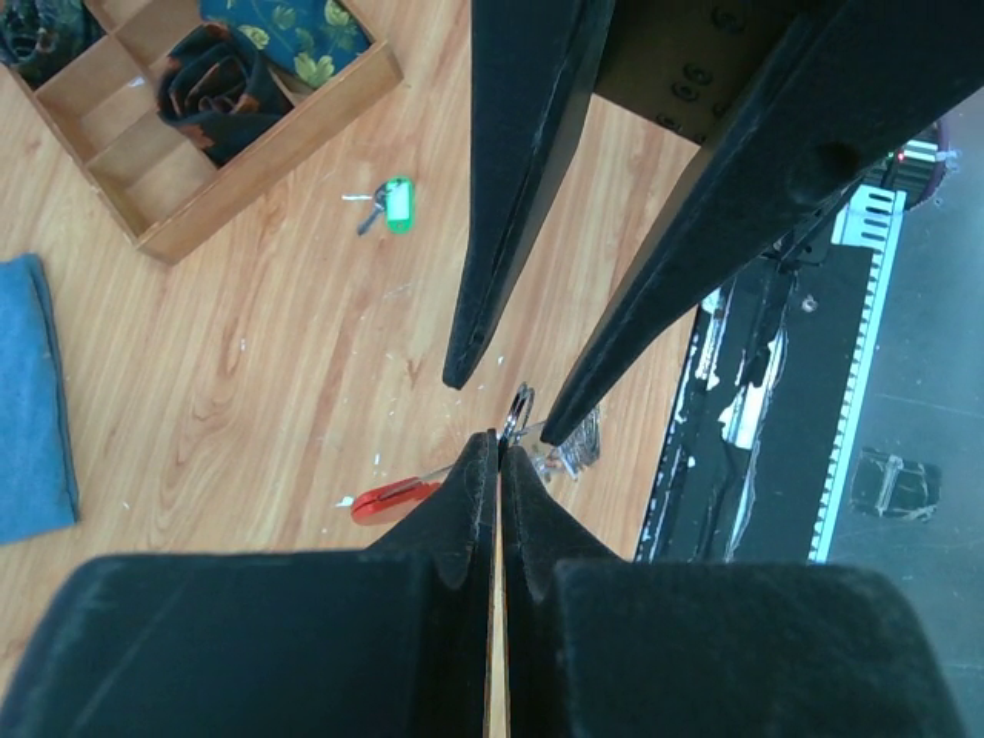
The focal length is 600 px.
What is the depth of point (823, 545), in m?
0.433
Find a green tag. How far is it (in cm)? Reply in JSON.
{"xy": [397, 188], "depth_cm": 50.0}
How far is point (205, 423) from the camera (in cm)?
49.8
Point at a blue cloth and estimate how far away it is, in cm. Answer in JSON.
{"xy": [39, 492], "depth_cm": 48.7}
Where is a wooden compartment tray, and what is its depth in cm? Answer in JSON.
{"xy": [165, 192], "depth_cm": 52.5}
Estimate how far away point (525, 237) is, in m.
0.112
